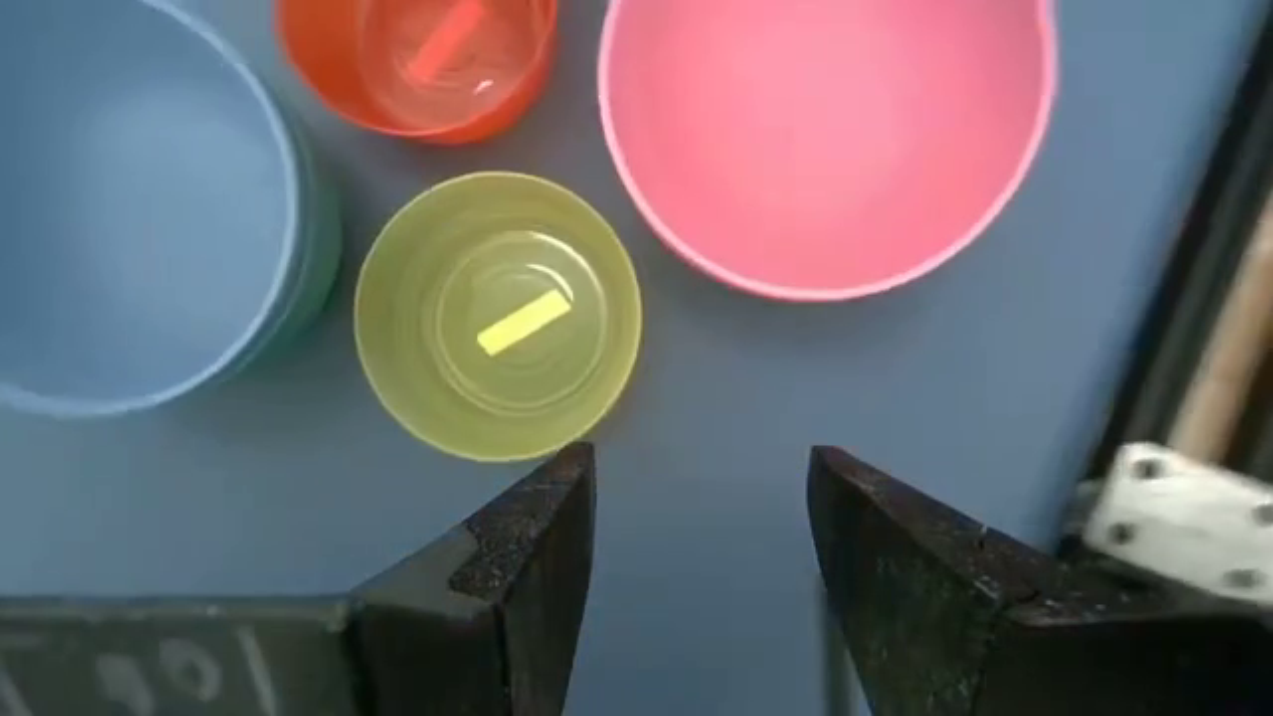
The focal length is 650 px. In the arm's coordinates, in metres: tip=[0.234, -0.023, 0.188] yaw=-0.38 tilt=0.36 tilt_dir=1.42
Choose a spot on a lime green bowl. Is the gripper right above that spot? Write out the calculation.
Lime green bowl: at (498, 305)
Going straight down, the gripper lands at: (695, 397)
Offset right in the picture ≈ -0.092 m
Offset up in the picture ≈ 0.042 m
Picture right, in the arm's axes = (cos(yaw), sin(yaw)) = (cos(-0.38), sin(-0.38)) = (0.929, -0.371)
Picture up, in the arm's axes = (-sin(yaw), cos(yaw)) = (0.371, 0.929)
Move = offset right * picture right + offset up * picture up = -0.092 * (0.929, -0.371) + 0.042 * (0.371, 0.929) = (-0.070, 0.073) m
Target = tip + move = (0.234, -0.023) + (-0.070, 0.073) = (0.164, 0.050) m
Length of the move = sqrt((-0.070)^2 + 0.073^2) = 0.101 m
Lined up (within 0.02 m)? 0.101 >= 0.02, so no
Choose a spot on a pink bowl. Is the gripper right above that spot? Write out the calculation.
Pink bowl: at (824, 122)
Going straight down, the gripper lands at: (695, 397)
Offset right in the picture ≈ 0.050 m
Offset up in the picture ≈ 0.110 m
Picture right, in the arm's axes = (cos(yaw), sin(yaw)) = (cos(-0.38), sin(-0.38)) = (0.929, -0.371)
Picture up, in the arm's axes = (-sin(yaw), cos(yaw)) = (0.371, 0.929)
Move = offset right * picture right + offset up * picture up = 0.050 * (0.929, -0.371) + 0.110 * (0.371, 0.929) = (0.087, 0.084) m
Target = tip + move = (0.234, -0.023) + (0.087, 0.084) = (0.321, 0.061) m
Length of the move = sqrt(0.087^2 + 0.084^2) = 0.121 m
Lined up (within 0.02 m)? 0.121 >= 0.02, so no
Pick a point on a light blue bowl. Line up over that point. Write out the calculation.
Light blue bowl: at (170, 247)
Going straight down, the gripper lands at: (695, 397)
Offset right in the picture ≈ -0.234 m
Offset up in the picture ≈ 0.066 m
Picture right, in the arm's axes = (cos(yaw), sin(yaw)) = (cos(-0.38), sin(-0.38)) = (0.929, -0.371)
Picture up, in the arm's axes = (-sin(yaw), cos(yaw)) = (0.371, 0.929)
Move = offset right * picture right + offset up * picture up = -0.234 * (0.929, -0.371) + 0.066 * (0.371, 0.929) = (-0.193, 0.148) m
Target = tip + move = (0.234, -0.023) + (-0.193, 0.148) = (0.041, 0.125) m
Length of the move = sqrt((-0.193)^2 + 0.148^2) = 0.243 m
Already lined up (within 0.02 m)? 0.243 >= 0.02, so no
